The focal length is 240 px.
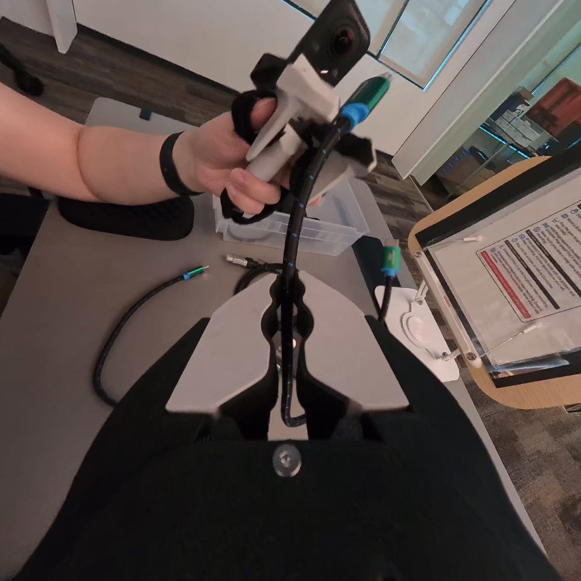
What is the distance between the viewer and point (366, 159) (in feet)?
0.472

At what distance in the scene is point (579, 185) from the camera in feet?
1.091

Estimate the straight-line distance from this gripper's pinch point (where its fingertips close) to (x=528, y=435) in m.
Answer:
2.339

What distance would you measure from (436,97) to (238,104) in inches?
146.04

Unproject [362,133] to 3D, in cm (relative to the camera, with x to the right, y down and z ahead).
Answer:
(87.9, -191.0, 296.8)

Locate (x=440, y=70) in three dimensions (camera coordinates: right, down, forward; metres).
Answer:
(1.567, -2.304, 2.548)

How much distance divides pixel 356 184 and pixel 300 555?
0.897 m

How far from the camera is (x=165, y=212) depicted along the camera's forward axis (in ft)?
1.368

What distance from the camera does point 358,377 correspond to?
0.234 feet

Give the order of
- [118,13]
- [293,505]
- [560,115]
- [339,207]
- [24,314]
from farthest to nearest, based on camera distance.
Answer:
[560,115]
[118,13]
[339,207]
[24,314]
[293,505]

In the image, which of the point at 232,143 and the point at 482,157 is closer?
the point at 232,143

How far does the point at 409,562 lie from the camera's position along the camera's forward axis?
3.8cm

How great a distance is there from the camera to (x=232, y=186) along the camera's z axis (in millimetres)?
226

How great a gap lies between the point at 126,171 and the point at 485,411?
211.3cm

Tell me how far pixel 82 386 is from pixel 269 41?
291.9 centimetres

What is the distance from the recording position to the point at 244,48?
2.124 metres

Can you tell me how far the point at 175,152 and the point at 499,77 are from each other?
12.184ft

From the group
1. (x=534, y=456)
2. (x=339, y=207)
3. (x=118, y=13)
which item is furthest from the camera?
(x=118, y=13)

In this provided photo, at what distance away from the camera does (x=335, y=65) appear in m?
0.218

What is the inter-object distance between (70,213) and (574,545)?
8.321ft

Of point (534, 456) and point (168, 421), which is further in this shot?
point (534, 456)

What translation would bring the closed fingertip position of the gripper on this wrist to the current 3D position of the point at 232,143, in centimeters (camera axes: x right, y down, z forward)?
(-5.1, -12.4, 7.3)

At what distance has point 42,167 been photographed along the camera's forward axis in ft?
0.952

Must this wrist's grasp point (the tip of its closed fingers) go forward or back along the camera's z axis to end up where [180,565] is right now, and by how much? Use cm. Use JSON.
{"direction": "back", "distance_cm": 10.7}

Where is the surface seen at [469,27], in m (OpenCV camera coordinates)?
(1.688, -2.474, 2.295)

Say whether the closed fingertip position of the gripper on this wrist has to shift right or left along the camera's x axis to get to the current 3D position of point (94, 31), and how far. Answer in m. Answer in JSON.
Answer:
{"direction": "left", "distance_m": 1.539}

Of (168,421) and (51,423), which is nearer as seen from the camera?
(168,421)
